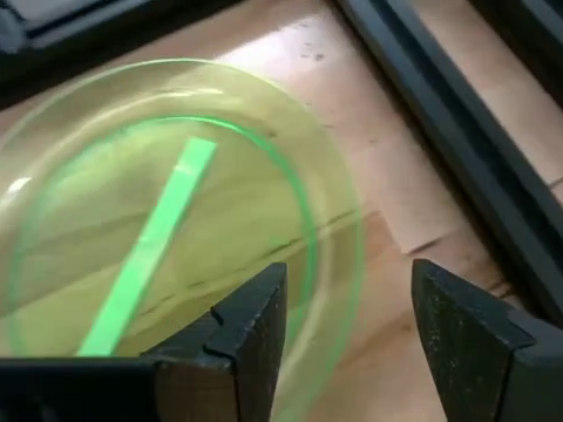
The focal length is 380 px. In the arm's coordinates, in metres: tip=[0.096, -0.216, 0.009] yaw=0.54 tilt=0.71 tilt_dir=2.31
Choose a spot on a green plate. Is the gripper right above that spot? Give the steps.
Green plate: at (155, 201)
Where the gripper would land: (357, 289)
Offset right in the picture ≈ -0.081 m
Offset up in the picture ≈ 0.037 m
Picture right, in the arm's axes = (cos(yaw), sin(yaw)) = (cos(0.54), sin(0.54)) = (0.858, 0.514)
Picture up, in the arm's axes = (-sin(yaw), cos(yaw)) = (-0.514, 0.858)
Move = offset right × picture right + offset up × picture up = -0.081 × (0.858, 0.514) + 0.037 × (-0.514, 0.858) = (-0.089, -0.010) m
Target = tip + move = (0.096, -0.216) + (-0.089, -0.010) = (0.007, -0.226) m
Distance to move = √((-0.089)² + (-0.010)²) = 0.090 m
Lined up (within 0.02 m)? 0.090 ≥ 0.02, so no
